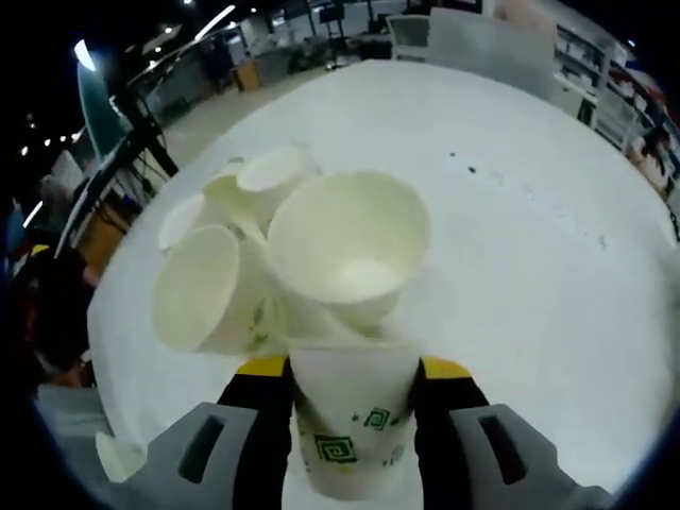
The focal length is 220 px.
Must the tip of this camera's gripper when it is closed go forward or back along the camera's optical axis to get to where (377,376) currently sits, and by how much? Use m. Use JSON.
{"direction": "back", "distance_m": 0.045}

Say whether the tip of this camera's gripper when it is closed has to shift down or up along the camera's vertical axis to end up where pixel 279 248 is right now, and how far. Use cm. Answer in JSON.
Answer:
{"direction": "up", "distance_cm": 6.0}

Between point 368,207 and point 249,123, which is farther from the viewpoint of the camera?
point 249,123

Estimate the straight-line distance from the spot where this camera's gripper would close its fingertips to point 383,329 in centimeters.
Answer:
2.6

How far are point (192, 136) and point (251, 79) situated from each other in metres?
1.812

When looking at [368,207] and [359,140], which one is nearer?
[368,207]

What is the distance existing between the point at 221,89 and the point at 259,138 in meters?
5.916

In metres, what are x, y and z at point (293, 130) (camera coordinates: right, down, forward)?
(-0.096, -0.216, 0.327)

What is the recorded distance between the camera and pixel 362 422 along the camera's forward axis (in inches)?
3.13

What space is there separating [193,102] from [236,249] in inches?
245.19

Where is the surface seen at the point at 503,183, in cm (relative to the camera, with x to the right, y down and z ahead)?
(17.5, -8.6, 20.5)

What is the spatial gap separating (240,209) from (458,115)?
367 mm

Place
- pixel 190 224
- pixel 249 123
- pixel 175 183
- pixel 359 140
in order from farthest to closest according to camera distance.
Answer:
pixel 249 123, pixel 175 183, pixel 359 140, pixel 190 224

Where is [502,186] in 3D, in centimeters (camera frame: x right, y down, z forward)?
(17.0, -8.1, 20.3)

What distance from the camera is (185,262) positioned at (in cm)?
10.1

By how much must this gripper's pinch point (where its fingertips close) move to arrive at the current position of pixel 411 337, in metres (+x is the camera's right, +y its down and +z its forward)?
(0.031, -0.001, 0.017)

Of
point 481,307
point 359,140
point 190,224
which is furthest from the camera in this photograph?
point 359,140

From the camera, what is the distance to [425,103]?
33.0 centimetres

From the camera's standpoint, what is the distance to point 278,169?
0.127 m

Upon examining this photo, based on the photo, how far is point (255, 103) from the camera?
2.772 metres

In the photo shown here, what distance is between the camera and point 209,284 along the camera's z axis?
3.69 inches

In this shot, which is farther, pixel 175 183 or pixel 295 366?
pixel 175 183

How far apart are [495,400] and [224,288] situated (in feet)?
0.593

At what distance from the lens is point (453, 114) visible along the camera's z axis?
0.987 feet

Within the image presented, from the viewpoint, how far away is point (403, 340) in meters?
0.145

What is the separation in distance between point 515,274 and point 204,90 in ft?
20.479

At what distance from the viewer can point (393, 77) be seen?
0.450 metres
